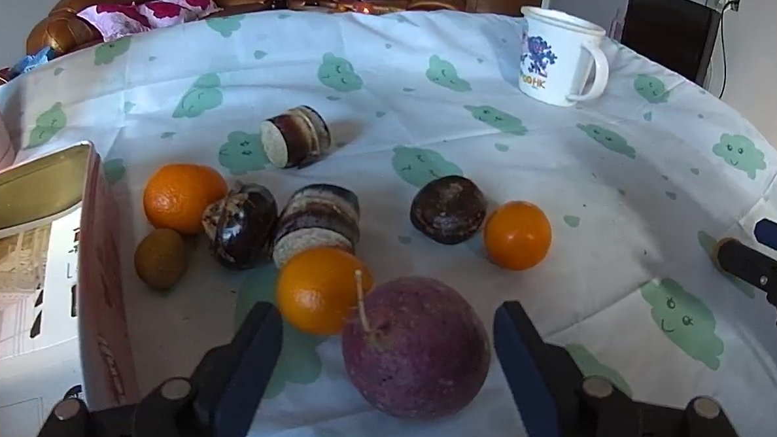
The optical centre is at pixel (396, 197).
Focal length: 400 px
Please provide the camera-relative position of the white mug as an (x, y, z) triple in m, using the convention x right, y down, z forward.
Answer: (0.179, -0.168, 0.362)
